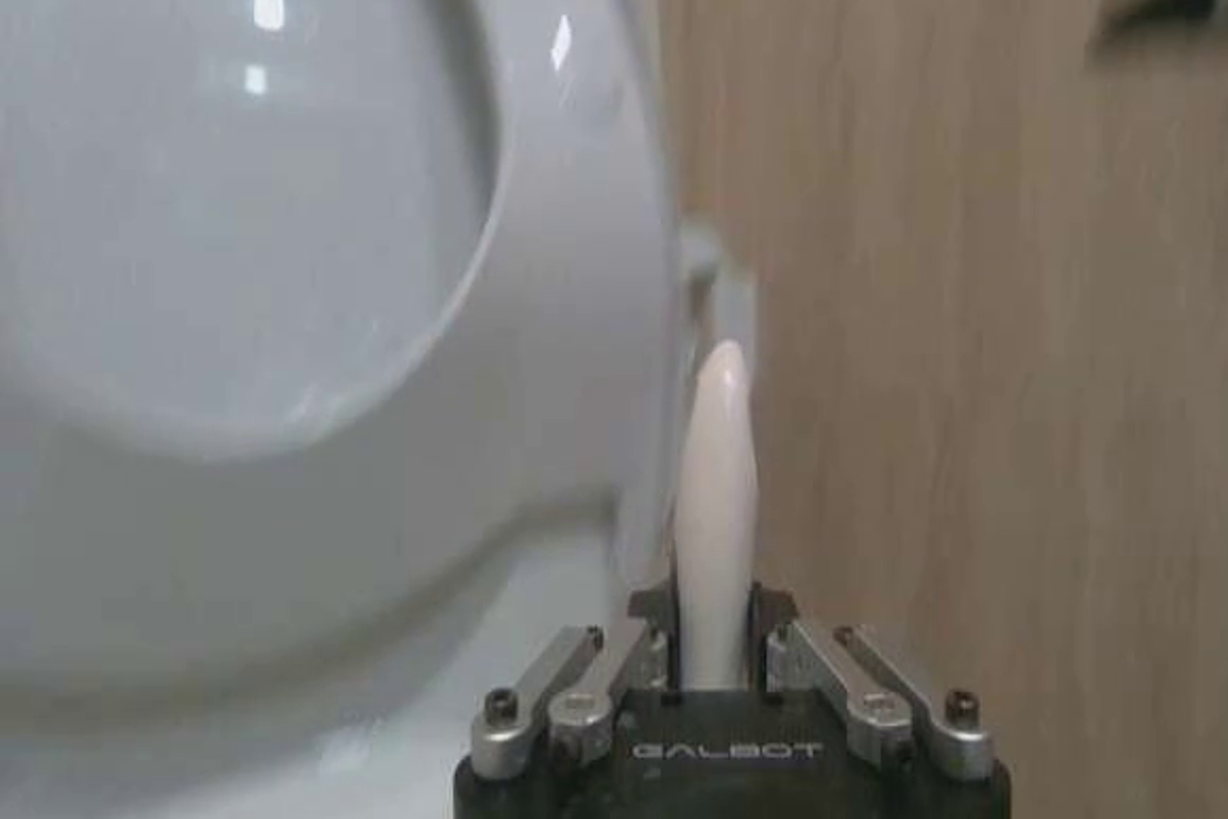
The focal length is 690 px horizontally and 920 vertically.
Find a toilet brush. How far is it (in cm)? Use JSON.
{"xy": [712, 494], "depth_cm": 17.9}
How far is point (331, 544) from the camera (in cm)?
25.7
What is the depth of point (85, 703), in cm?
22.7
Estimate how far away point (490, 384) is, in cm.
27.9
